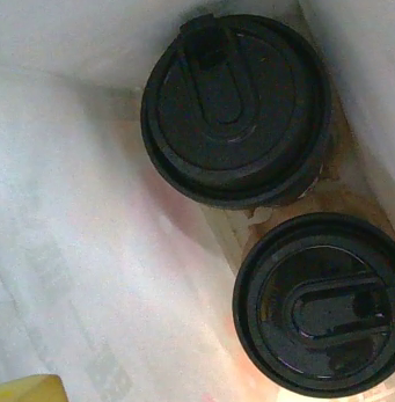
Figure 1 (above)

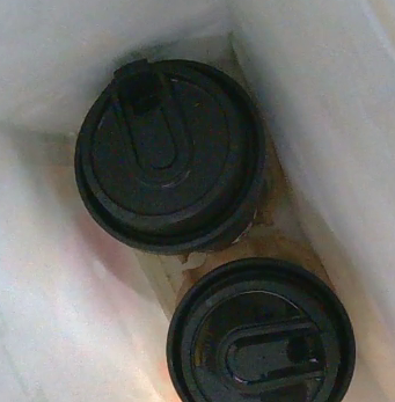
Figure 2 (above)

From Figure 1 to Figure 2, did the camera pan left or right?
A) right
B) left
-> A
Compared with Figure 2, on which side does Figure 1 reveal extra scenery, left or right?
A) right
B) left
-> B
